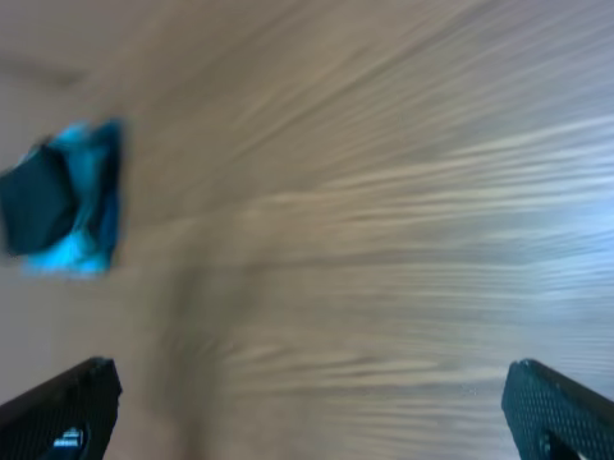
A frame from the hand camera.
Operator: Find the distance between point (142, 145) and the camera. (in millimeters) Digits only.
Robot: 690
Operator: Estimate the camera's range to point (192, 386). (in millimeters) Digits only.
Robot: 549
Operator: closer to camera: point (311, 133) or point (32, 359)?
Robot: point (311, 133)
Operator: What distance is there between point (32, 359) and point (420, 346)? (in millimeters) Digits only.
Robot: 918
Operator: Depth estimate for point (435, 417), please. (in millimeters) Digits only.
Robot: 321
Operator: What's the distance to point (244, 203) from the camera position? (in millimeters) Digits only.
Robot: 497
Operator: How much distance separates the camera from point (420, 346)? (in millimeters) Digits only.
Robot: 334
